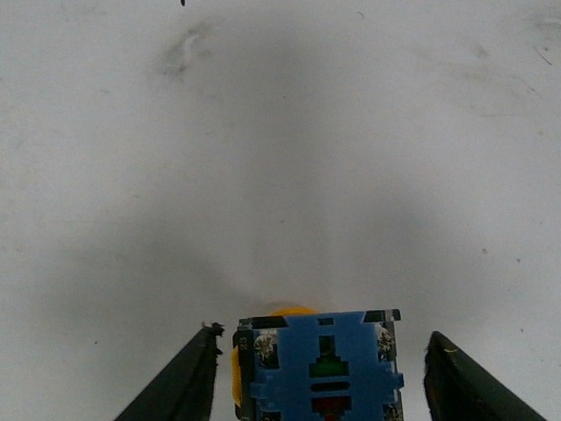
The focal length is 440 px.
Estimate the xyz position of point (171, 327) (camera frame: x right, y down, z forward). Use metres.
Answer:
(-0.039, 0.042, 0.153)

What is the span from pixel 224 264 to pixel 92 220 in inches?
2.05

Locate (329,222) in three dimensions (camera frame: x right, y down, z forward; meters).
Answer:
(0.019, 0.005, 0.168)

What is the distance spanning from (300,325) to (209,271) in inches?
3.11

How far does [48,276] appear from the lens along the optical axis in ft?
0.510

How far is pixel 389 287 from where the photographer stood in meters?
0.163

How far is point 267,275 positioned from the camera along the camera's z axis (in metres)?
0.161

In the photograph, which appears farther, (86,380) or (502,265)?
(502,265)

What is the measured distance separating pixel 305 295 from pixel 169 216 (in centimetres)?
5.9

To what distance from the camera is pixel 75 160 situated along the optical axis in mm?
169

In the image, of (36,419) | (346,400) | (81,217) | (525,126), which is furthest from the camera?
(525,126)

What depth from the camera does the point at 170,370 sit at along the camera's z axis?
8.0 centimetres

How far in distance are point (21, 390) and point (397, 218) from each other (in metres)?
0.149

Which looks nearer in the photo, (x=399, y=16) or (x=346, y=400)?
(x=346, y=400)

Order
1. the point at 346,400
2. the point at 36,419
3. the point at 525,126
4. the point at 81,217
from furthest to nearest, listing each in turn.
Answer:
the point at 525,126 → the point at 81,217 → the point at 36,419 → the point at 346,400

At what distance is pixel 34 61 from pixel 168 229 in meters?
0.091

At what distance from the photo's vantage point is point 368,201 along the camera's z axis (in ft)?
0.564

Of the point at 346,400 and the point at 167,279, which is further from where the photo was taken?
the point at 167,279

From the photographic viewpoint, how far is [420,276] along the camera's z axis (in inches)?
6.48

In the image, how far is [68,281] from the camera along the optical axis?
15.6cm

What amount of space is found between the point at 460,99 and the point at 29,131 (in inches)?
6.94

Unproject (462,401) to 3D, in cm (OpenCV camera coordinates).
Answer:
(3.5, 3.6, 8.1)

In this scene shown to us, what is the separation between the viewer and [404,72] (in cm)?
19.0
